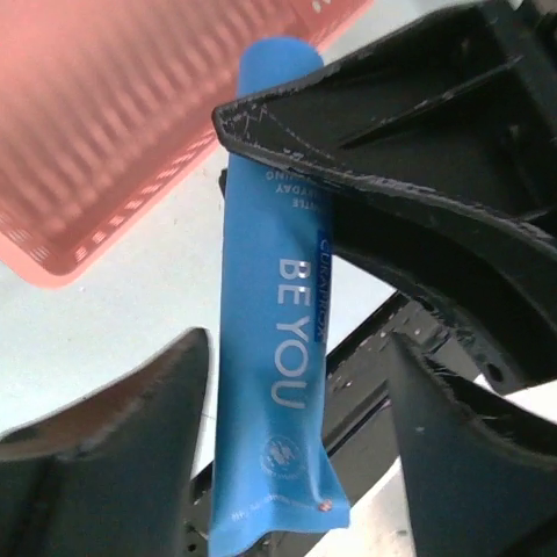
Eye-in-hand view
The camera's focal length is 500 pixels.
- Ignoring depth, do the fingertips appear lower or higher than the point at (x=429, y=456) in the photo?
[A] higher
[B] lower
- A
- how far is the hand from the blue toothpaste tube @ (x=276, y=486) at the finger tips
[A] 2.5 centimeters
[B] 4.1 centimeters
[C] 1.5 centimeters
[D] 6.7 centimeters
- B
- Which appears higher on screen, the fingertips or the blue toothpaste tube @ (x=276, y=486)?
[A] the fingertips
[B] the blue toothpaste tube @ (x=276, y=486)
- A
